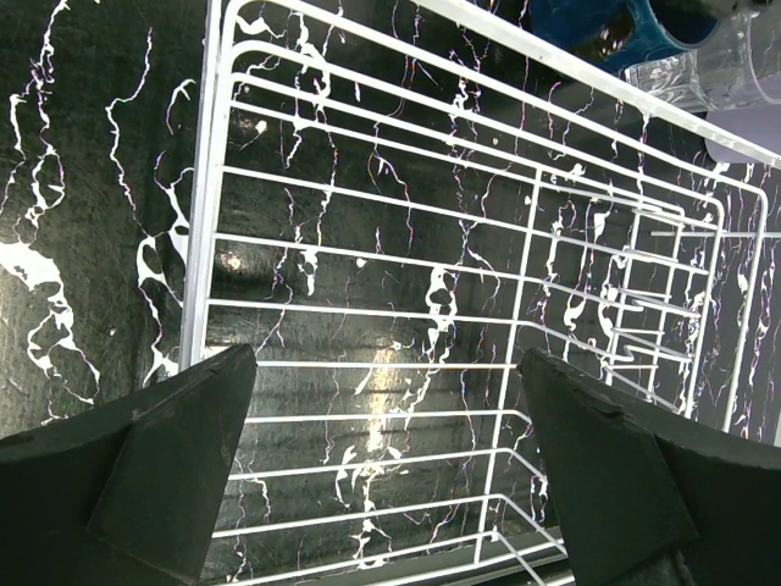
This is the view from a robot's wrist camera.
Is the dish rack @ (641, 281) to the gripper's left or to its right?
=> Right, judging by the image.
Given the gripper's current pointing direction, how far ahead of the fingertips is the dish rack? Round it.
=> The dish rack: 20 cm.
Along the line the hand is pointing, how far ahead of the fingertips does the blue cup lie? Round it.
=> Around 21 cm forward.
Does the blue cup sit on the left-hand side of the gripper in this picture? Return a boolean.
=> False
